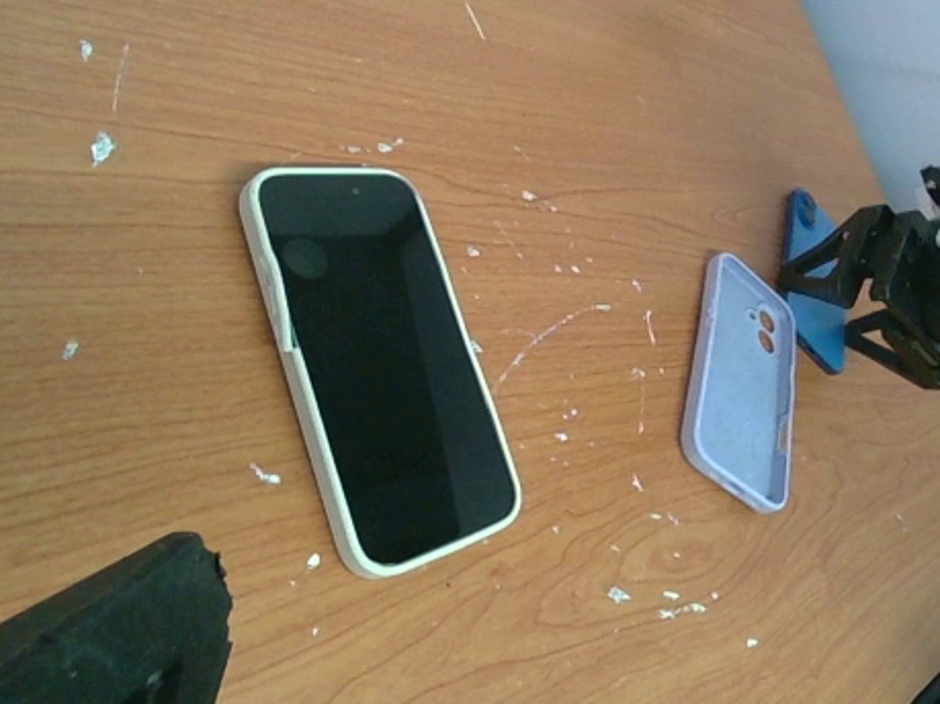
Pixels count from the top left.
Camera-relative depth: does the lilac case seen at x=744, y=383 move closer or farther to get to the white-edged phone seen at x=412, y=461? closer
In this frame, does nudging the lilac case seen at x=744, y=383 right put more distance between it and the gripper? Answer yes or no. yes
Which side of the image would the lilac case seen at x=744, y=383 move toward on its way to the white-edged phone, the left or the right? left
